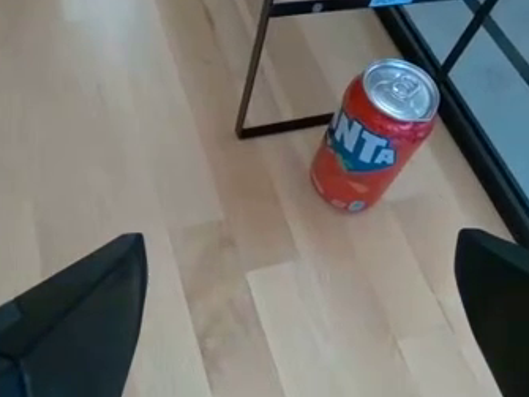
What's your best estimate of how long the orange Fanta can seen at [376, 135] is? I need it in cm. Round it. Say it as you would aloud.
thirteen centimetres
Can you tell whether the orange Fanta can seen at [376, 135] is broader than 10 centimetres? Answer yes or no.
no
